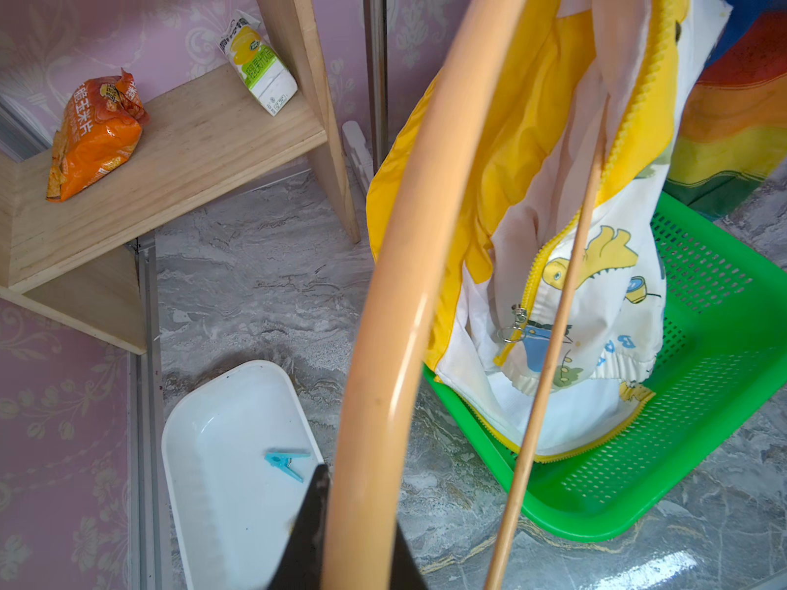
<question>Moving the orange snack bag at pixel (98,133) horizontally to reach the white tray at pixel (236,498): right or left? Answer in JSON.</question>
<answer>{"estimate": "right"}</answer>
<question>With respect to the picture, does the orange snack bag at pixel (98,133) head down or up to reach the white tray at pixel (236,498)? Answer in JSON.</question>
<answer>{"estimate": "down"}</answer>
